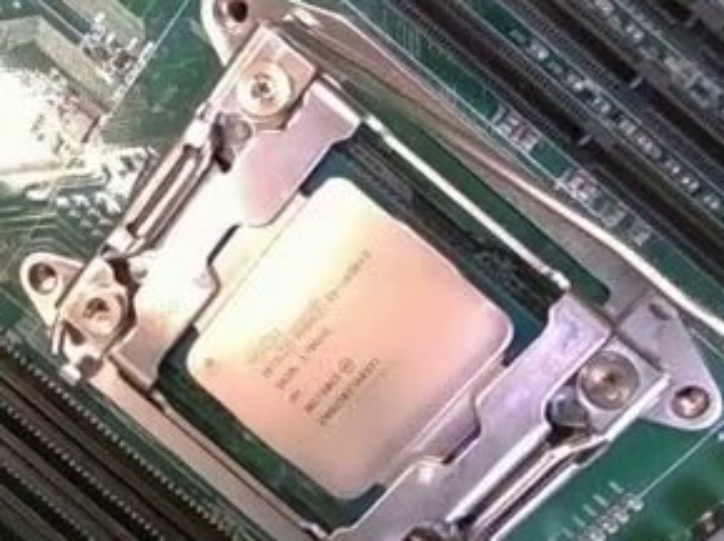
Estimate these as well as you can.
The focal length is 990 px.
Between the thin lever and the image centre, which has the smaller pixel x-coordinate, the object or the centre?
the centre
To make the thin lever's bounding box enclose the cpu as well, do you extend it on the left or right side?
left
